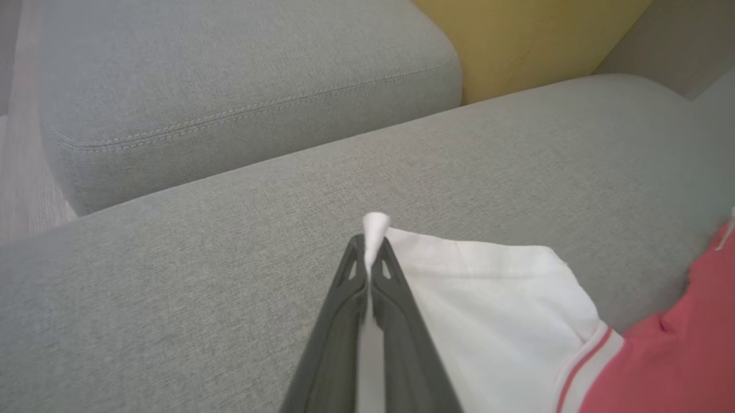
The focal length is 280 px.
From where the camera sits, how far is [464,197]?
216mm

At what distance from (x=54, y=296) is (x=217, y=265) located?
0.09 meters

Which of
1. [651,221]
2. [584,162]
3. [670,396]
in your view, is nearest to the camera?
[670,396]

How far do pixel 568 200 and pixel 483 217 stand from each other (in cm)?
8.3

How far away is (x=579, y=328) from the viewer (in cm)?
14.5

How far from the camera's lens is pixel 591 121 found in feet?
1.00

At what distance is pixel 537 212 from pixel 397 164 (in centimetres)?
11.6

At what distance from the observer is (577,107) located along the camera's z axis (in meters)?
0.32

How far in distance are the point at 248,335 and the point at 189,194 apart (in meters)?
0.13

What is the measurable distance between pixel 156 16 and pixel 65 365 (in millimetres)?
370

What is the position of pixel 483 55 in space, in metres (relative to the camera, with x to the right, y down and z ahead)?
(0.193, -0.270, 0.455)

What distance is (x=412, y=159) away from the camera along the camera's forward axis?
0.789ft

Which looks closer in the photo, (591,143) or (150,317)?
(150,317)

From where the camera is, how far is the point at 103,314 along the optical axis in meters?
0.15

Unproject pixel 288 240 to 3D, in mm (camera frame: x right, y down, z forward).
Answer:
(-51, 14, 183)

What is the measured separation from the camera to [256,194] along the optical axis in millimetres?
208

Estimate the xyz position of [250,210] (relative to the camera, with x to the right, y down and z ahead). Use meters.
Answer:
(-0.082, -0.006, 0.196)

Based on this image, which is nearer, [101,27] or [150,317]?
[150,317]

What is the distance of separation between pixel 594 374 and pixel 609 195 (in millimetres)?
167

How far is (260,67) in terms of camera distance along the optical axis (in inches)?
12.08

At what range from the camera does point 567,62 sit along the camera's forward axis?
0.45 meters

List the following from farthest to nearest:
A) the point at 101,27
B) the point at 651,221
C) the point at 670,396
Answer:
the point at 101,27 → the point at 651,221 → the point at 670,396

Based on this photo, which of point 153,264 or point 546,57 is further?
point 546,57
